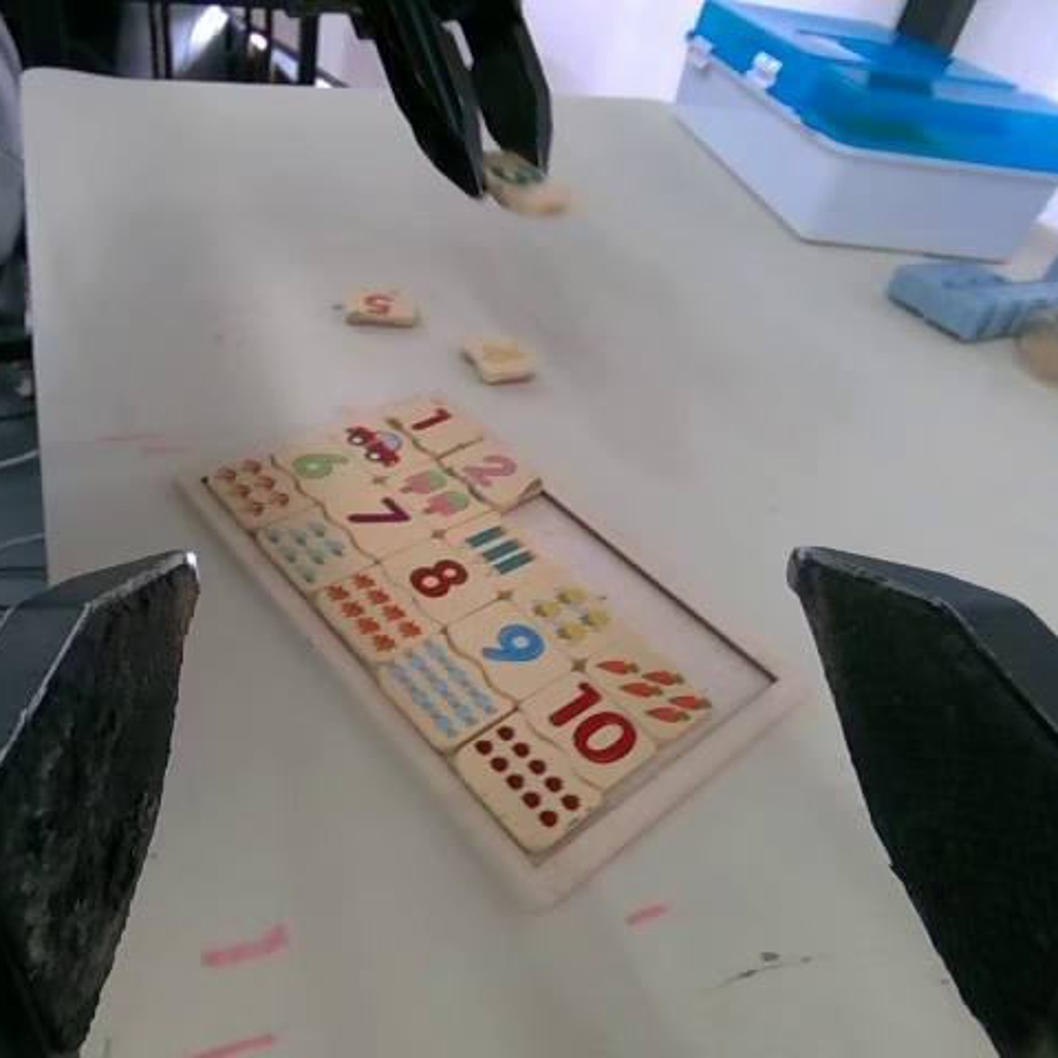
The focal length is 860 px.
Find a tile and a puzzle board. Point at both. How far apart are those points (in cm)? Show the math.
Tile: at (516, 772), depth ≈ 24.2 cm
Puzzle board: at (556, 688), depth ≈ 26.6 cm
Offset across the image ≈ 2.4 cm
Depth offset = 26.6 − 24.2 = 2.4 cm
Distance = √(offset across the image² + depth offset²) = √(2.4² + 2.4²) = 3.4 cm
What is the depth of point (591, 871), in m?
0.224
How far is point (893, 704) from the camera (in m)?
0.081
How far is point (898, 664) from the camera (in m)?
0.081
